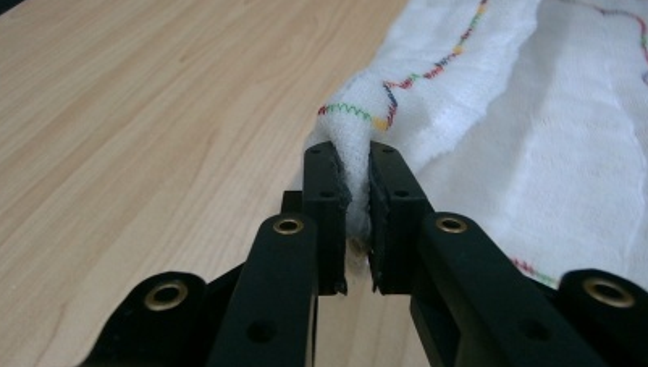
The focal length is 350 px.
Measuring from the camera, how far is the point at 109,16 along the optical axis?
280mm

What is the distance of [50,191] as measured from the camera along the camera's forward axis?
19.3cm

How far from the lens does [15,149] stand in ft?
0.694

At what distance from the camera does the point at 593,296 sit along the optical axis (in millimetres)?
58

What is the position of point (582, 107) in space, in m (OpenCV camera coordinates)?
(0.149, -0.044, 0.199)

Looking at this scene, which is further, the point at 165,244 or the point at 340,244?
the point at 165,244

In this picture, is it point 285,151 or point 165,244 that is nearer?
point 165,244

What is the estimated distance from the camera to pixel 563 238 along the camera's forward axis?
0.161 m

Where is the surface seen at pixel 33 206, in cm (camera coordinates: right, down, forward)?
(-15.7, 1.2, 18.9)

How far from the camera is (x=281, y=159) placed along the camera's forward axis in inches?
7.68

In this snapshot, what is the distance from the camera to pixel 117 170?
0.198 metres

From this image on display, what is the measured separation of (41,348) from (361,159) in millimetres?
160

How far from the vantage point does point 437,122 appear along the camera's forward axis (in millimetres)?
139

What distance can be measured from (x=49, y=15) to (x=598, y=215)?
40.8 centimetres

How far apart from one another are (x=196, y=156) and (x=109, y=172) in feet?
0.164

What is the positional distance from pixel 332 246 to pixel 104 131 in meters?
0.195

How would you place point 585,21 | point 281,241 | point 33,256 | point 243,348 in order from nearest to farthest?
point 243,348 → point 281,241 → point 33,256 → point 585,21
